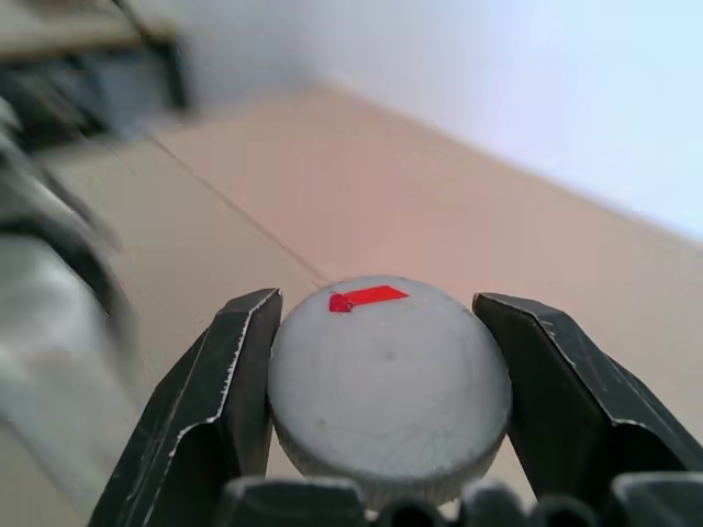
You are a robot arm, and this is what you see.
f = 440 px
Prompt: Depth to the spot at [452, 333], please. [centimeters]
Response: 9

Prompt: What's the depth to the round grey lid at pixel [389, 379], in centimeters?
Response: 8

Prompt: If I drew a straight line from the spot at [539, 362] to the spot at [452, 333], how long would it be, in centimeters?
Response: 2

Prompt: Tell me: the spot at [349, 299] or the spot at [539, 362], which is nearer the camera?
Response: spot at [539, 362]

Prompt: Could you check if the spot at [270, 394] is closer to the camera than 10 cm? Answer yes or no.
Response: Yes

Prompt: Say whether the spot at [444, 336] is located less than 4 cm from the camera that shot this. Answer yes or no.
Response: No

Prompt: What's the distance to the spot at [347, 385] from the camera position, in centimeters?
Response: 8

